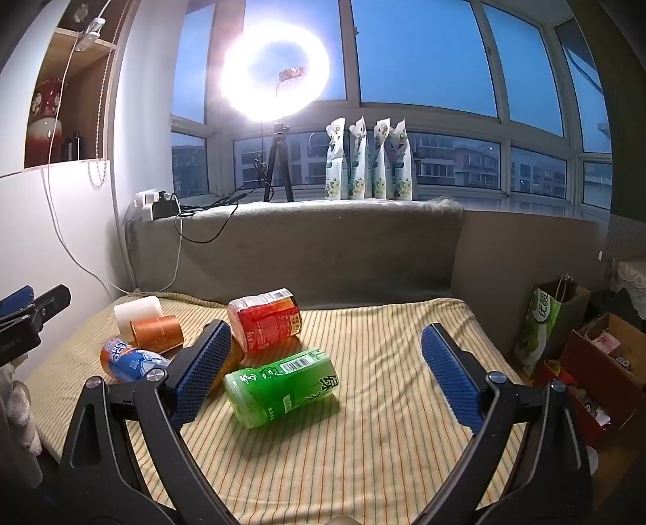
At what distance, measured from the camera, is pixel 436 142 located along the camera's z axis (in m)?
1.127

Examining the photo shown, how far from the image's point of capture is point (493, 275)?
1.604 ft

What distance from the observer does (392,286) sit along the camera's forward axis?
0.514 m

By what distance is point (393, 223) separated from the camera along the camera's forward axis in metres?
0.475

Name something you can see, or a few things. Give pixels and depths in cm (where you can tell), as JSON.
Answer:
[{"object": "bag", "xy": [541, 330]}, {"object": "green bottle", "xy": [282, 385], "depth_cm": 22.4}, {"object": "cream cup", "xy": [137, 311], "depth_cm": 34.2}, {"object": "red-labelled bottle", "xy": [265, 318], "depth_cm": 33.3}]

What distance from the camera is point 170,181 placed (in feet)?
2.556

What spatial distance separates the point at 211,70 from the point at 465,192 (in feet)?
5.083

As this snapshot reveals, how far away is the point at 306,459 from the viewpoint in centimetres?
17.9

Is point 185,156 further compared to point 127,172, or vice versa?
point 185,156

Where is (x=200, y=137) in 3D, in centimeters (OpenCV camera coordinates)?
(-62.1, -59.8, 104.1)

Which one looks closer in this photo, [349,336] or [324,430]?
[324,430]

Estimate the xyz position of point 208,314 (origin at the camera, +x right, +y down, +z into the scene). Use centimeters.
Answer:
(-23.4, 11.9, 45.5)

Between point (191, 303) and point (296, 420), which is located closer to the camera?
point (296, 420)

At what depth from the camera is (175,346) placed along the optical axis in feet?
1.084

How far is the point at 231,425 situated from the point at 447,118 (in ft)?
4.773

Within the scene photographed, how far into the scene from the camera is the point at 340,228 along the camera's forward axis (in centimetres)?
48.5

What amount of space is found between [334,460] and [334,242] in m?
0.385

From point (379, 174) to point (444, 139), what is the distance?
0.814 metres
